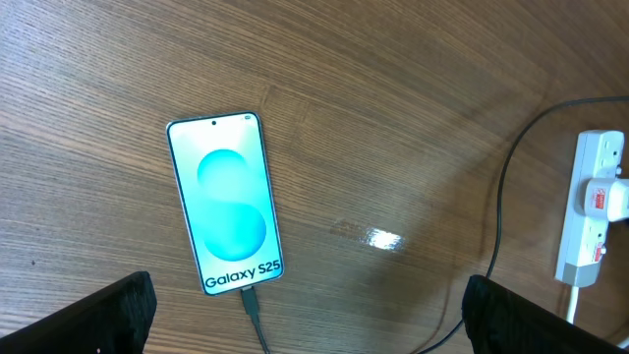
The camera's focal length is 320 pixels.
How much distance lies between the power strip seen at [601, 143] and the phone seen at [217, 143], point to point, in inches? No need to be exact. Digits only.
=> 17
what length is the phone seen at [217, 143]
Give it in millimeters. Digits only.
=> 144
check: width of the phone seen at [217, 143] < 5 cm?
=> No.
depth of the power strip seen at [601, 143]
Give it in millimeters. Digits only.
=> 382
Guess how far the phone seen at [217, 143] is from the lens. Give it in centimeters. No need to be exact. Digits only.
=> 25
